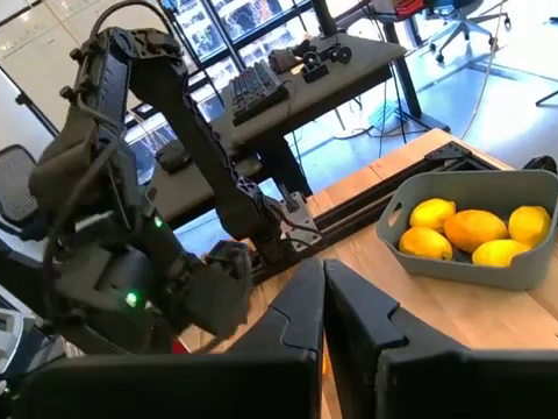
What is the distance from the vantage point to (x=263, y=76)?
109.3 centimetres

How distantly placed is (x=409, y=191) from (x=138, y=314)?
0.423 meters

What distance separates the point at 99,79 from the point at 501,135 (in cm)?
227.4

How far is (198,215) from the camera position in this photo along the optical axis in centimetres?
95.6

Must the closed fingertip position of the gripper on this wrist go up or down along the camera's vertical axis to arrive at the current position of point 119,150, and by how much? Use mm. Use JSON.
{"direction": "up", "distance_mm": 67}

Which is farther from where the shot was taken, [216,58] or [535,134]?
[216,58]

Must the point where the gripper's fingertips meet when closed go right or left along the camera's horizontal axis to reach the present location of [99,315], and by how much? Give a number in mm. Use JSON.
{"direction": "left", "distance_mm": 142}

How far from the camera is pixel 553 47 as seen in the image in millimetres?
2581

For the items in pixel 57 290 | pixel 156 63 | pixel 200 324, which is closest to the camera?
pixel 57 290

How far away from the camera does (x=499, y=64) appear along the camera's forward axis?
277.5cm

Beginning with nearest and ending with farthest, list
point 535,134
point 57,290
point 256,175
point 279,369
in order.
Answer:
point 279,369 → point 57,290 → point 256,175 → point 535,134

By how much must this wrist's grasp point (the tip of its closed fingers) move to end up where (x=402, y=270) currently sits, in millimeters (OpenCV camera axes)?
(164, 70, 429)

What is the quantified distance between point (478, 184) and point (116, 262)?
457mm

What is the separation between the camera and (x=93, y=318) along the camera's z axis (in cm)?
27.2

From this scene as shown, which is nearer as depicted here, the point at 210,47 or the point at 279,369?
the point at 279,369

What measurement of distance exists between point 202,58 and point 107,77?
3.055 metres

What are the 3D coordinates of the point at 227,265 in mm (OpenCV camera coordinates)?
(-55, 60, 406)

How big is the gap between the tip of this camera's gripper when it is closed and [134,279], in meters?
0.227

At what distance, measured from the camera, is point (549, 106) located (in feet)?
6.835

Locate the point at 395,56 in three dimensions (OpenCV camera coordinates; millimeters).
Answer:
(275, -360, 873)

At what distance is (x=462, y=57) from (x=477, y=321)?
3.330m

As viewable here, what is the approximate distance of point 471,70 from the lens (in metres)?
2.886

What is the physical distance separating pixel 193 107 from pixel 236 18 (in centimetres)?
302.9

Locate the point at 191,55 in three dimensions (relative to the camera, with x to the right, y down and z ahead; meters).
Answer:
(-0.704, -1.240, 3.045)

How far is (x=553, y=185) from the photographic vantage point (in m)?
0.433

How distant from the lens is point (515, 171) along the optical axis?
0.463 m

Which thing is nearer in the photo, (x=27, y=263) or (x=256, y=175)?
(x=27, y=263)
